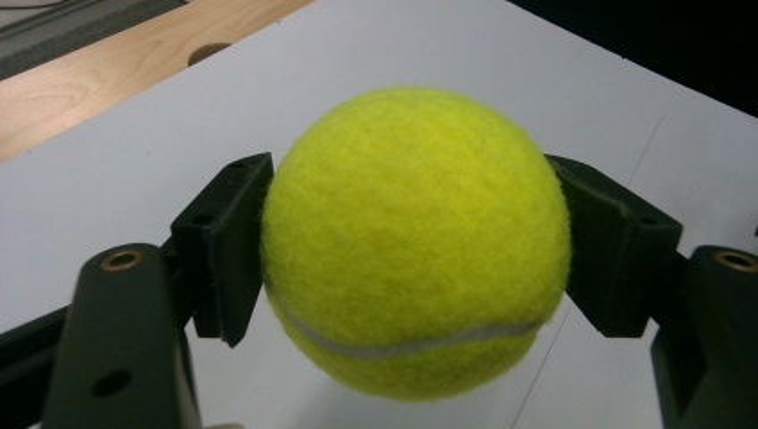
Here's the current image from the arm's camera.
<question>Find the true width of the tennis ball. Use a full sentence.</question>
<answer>Measured across, the tennis ball comes to 0.067 m.</answer>
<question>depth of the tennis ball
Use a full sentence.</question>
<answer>As far as I can tell, the tennis ball is 0.070 m from the camera.</answer>
